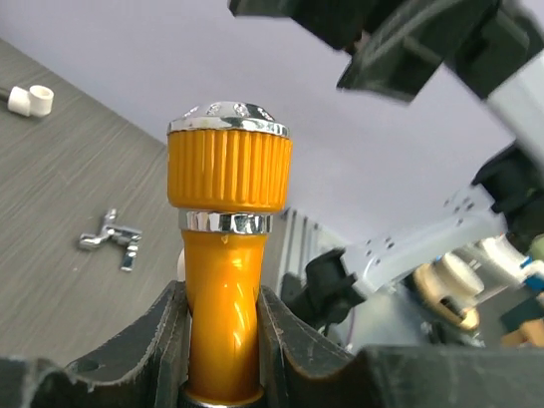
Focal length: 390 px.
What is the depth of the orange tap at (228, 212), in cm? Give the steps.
True size ≈ 8.5 cm
Endpoints: (225, 403), (230, 102)
Size in the image = √((230 - 225)² + (403 - 102)²) = 301 px
Depth = focal length × true size / size in the image = 390 × 8.5 / 301 = 11.0 cm
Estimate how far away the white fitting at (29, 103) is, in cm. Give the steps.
True size ≈ 4.5 cm
Endpoints: (29, 116), (31, 87)
Size in the image = √((31 - 29)² + (116 - 87)²) = 29 px
Depth = focal length × true size / size in the image = 390 × 4.5 / 29 = 60.5 cm
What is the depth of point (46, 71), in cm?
73.0
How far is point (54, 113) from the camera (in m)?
0.67
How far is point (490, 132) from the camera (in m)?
0.69
